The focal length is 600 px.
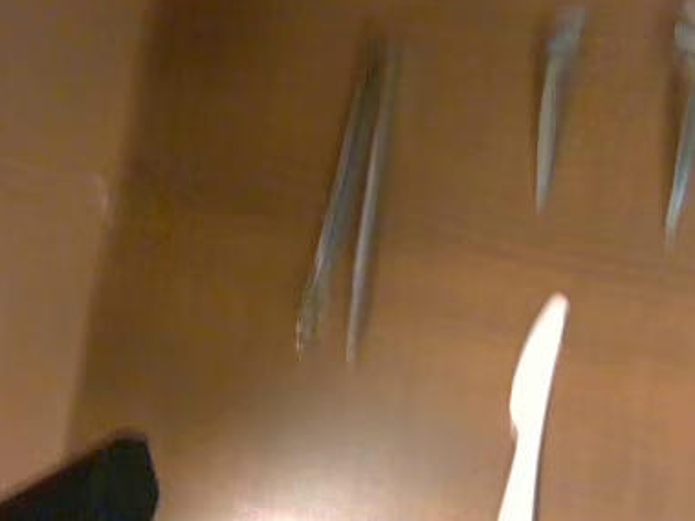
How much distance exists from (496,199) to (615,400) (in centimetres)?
15.3

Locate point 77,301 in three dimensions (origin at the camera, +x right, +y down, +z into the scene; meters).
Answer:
(-0.227, 0.035, 0.551)

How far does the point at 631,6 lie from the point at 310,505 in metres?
0.41

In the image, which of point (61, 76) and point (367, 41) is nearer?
point (367, 41)

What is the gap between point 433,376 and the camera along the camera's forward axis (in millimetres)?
409

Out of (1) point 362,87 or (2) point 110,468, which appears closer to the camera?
(2) point 110,468

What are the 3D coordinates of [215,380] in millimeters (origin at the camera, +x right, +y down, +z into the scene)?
(-100, 94, 487)

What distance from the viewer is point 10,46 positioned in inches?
19.20

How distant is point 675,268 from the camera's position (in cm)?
34.5

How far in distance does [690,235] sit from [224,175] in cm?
35.0

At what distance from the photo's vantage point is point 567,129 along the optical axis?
0.38 m

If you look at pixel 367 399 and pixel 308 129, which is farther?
pixel 308 129

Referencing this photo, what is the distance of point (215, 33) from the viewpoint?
0.51 meters

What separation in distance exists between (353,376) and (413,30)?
0.26 metres

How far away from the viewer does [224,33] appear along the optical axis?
0.51 meters

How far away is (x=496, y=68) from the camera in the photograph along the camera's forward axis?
0.41 metres

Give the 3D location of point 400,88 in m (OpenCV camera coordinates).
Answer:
(0.040, -0.126, 0.436)

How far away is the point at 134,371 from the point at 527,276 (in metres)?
0.33

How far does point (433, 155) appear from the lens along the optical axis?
42.1 cm

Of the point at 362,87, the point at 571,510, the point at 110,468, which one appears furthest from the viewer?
the point at 362,87

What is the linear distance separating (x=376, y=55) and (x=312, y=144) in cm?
8.2

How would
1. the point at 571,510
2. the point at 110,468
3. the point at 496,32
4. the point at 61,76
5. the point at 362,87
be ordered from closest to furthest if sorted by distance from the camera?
the point at 110,468
the point at 571,510
the point at 496,32
the point at 362,87
the point at 61,76

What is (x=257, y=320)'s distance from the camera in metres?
0.47
